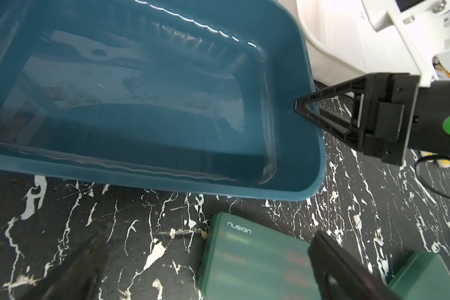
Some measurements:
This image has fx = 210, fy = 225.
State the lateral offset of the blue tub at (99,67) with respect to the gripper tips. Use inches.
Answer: 4.8 in left
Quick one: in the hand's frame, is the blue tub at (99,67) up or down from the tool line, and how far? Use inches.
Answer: 1.3 in up
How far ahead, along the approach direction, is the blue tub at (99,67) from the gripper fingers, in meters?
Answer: 0.169 m
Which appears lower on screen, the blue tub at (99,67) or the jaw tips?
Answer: the jaw tips
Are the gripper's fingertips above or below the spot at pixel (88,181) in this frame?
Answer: below
